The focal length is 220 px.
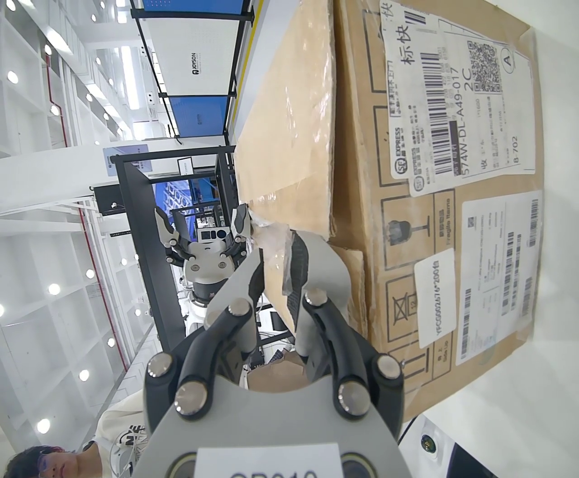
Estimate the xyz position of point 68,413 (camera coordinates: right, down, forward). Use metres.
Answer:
(-3.143, 2.528, 2.983)

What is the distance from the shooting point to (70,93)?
3.555 meters

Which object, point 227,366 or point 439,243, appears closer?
point 227,366

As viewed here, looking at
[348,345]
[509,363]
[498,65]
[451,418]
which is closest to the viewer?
[348,345]

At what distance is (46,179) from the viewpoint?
2802 mm

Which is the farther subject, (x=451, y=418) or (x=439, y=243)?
(x=451, y=418)

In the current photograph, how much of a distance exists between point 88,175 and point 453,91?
4068mm

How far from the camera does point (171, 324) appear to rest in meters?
0.816

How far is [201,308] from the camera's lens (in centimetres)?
35.1

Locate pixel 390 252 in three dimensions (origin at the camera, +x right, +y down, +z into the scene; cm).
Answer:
(5.0, 0.6, 10.0)

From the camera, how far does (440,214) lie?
10.6 centimetres

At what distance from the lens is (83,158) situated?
113.01 inches

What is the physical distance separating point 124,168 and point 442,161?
824 mm

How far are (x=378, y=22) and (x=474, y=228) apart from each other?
11.3 cm

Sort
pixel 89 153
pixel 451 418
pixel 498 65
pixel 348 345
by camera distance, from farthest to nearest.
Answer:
1. pixel 89 153
2. pixel 451 418
3. pixel 498 65
4. pixel 348 345

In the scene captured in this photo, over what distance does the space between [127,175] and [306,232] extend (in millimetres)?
787

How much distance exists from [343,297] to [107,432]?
108.1 cm

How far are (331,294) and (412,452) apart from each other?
83.3 centimetres

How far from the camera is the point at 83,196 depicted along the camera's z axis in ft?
10.006

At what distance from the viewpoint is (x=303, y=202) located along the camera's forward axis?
12.8cm

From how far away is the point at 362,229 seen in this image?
0.322ft

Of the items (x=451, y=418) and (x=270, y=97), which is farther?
(x=451, y=418)

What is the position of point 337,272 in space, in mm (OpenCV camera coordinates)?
(24, 14, 96)
